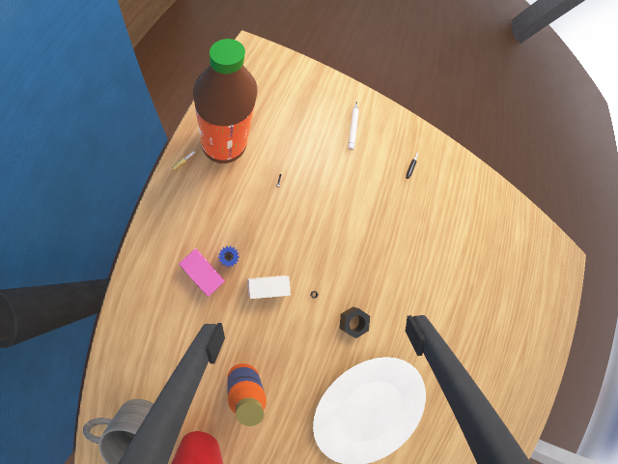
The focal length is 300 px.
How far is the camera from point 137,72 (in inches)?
24.99

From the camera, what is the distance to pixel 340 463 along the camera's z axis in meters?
0.395

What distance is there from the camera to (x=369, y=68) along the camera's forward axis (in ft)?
4.724

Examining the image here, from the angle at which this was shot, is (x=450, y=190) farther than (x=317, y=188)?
Yes

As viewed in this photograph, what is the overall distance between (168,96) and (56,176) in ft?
2.678

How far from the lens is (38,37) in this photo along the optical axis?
255 millimetres

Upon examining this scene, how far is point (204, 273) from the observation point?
351mm

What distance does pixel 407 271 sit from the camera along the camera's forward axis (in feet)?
1.510

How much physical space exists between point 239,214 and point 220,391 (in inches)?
9.88

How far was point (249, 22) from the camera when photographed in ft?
4.203

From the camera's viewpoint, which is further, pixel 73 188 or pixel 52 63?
pixel 73 188

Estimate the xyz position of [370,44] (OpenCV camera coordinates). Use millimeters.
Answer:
(356, -1085, 1467)

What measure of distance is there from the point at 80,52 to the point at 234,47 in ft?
1.509

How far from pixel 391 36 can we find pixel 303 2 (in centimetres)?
57.8

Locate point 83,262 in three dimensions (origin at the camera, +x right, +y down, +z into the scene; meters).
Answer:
(-0.717, 0.097, 0.754)

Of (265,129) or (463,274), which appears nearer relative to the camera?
(265,129)

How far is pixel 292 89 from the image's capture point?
0.439 m
